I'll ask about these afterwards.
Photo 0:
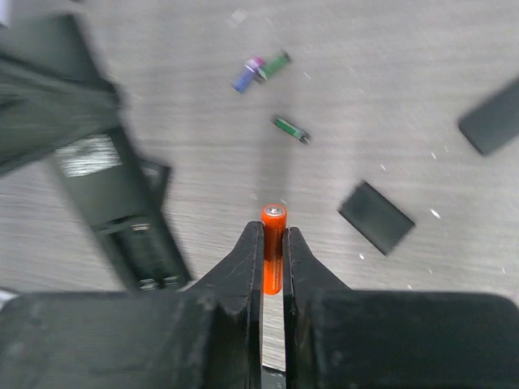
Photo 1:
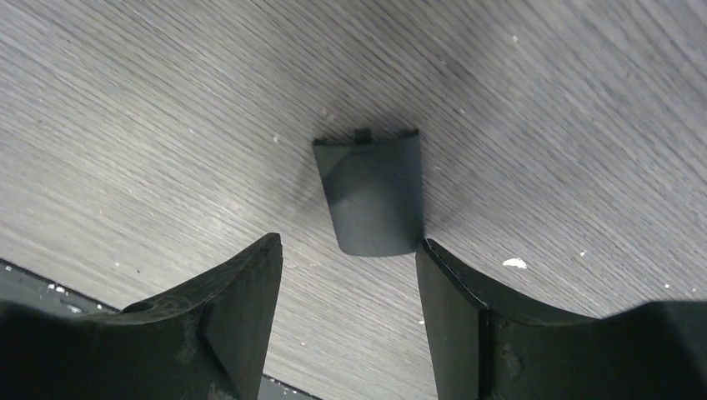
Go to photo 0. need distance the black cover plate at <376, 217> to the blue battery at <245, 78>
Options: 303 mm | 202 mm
202 mm
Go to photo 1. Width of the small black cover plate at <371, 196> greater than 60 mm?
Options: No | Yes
No
